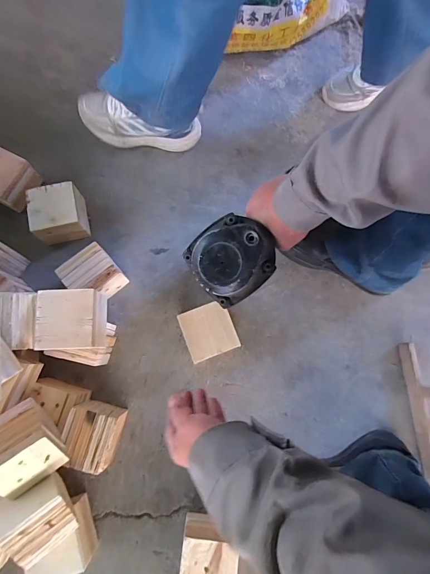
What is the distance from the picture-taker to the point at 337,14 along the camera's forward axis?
82.2 cm

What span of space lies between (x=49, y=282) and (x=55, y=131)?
0.395 m

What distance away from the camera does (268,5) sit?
0.675m

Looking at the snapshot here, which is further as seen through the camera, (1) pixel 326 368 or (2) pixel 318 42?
(2) pixel 318 42

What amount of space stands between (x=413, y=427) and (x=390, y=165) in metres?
0.566

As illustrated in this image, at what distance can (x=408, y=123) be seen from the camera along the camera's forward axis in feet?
0.909

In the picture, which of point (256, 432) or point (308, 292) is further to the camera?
point (308, 292)

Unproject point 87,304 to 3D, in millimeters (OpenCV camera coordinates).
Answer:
(-201, 28, 519)

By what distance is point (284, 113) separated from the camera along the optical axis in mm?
796

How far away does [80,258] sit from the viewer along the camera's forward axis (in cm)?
61.8

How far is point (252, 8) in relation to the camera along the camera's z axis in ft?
2.216

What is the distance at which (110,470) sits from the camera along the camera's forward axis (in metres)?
0.634

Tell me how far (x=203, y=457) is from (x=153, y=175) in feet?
1.961

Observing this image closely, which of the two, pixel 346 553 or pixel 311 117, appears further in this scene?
pixel 311 117

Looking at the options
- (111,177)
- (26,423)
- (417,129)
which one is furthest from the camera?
(111,177)

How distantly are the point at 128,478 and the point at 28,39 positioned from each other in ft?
3.438

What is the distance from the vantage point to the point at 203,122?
788 millimetres

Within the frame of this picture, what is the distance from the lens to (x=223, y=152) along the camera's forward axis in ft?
2.510

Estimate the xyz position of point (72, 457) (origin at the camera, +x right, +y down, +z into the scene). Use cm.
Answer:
(-23.9, 28.5, 55.2)

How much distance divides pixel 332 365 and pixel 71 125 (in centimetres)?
82.1

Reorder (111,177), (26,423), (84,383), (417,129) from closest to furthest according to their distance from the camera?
(417,129) < (26,423) < (84,383) < (111,177)

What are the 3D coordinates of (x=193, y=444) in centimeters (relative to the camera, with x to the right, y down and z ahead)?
(-2.4, 17.8, 37.2)

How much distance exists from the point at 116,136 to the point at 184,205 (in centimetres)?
21.6
